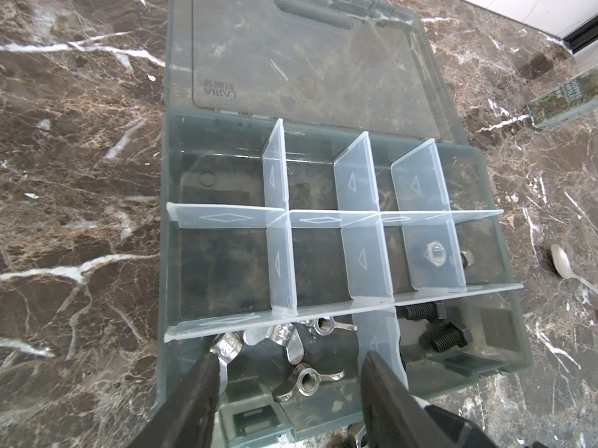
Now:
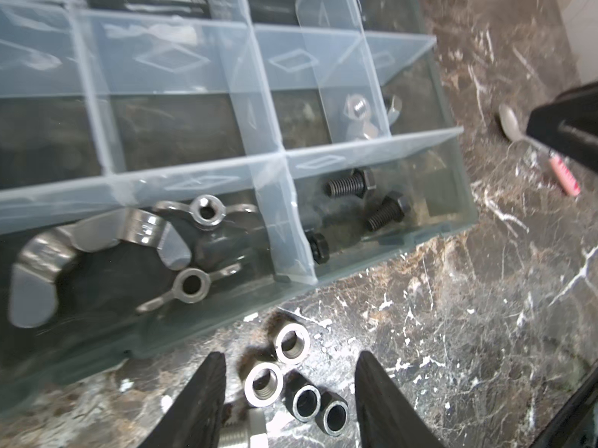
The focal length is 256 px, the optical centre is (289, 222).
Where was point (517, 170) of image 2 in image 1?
[568, 305]
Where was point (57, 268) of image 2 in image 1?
[233, 357]
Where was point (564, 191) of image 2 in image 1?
out of view
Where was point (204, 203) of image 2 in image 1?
[321, 317]
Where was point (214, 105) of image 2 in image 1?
[328, 235]
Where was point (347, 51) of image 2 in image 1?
[434, 216]
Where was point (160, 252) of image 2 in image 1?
[287, 350]
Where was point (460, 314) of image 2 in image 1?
[510, 442]
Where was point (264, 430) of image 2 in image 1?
out of view
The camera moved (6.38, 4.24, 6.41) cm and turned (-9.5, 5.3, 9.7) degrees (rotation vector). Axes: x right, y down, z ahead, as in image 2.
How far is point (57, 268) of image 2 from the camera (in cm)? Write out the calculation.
Match in image 1: (233, 357)
Lens distortion: small, but non-square pixels can throw off triangulation
Estimated depth ~ 11.7 cm
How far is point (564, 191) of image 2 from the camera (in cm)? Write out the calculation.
Match in image 1: out of view, so can't triangulate
Estimated depth ~ 34.6 cm
